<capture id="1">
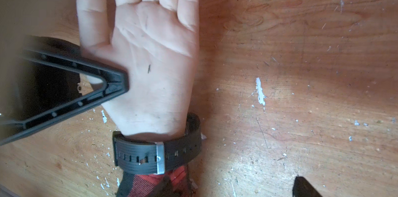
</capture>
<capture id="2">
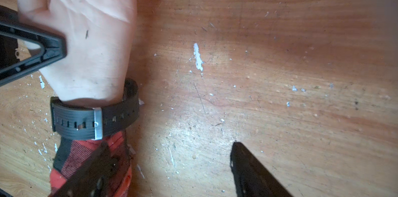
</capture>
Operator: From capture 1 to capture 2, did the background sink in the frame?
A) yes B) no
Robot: B) no
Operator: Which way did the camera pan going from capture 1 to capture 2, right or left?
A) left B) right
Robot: B) right
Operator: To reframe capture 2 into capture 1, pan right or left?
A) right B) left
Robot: B) left
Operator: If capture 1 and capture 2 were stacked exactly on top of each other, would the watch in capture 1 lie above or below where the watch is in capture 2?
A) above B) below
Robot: B) below
